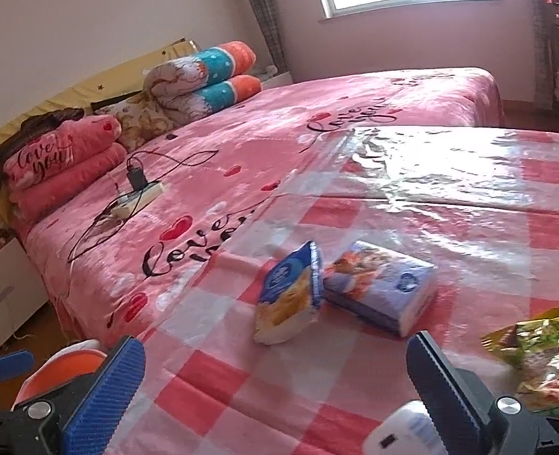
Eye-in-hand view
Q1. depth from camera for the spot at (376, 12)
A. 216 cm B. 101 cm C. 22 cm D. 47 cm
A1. A. 216 cm

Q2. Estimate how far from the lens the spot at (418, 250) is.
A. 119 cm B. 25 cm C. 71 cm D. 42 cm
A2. B. 25 cm

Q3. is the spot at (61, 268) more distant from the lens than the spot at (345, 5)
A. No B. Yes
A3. A. No

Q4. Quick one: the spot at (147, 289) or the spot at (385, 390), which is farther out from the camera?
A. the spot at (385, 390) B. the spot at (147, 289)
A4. B. the spot at (147, 289)

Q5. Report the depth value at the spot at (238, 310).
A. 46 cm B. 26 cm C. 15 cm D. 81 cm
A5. B. 26 cm

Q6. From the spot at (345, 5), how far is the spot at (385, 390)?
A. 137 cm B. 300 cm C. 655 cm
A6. B. 300 cm

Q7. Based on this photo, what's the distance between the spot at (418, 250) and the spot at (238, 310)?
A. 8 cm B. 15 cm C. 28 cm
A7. B. 15 cm

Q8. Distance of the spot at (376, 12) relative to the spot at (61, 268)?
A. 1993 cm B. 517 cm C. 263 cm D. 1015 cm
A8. C. 263 cm

